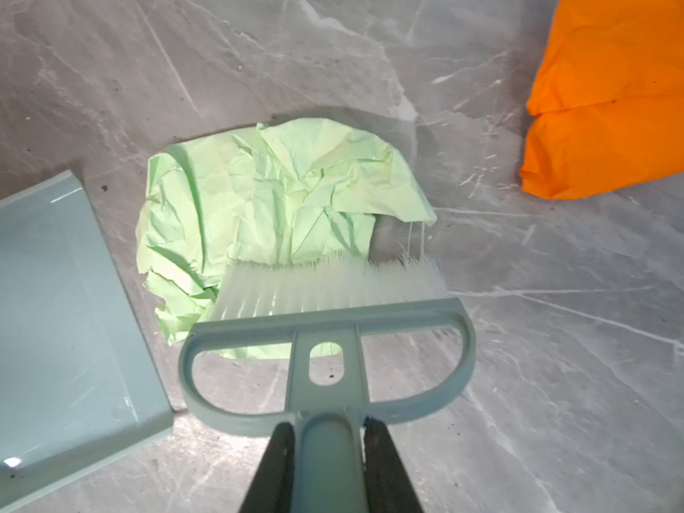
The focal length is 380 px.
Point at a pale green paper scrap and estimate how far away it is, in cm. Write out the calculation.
Location: (270, 203)
Edges: (136, 262), (390, 145)
Size in pixels = sqrt((390 - 136)^2 + (262 - 145)^2) = 280 px
Physical size ≈ 13.8 cm
Distance = focal length * physical size / size in pixels = 380 * 13.8 / 280 = 18.7 cm
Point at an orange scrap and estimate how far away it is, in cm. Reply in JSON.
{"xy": [637, 92], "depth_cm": 17.1}
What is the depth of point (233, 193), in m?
0.189
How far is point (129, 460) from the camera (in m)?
0.190
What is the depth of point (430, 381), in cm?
18.8
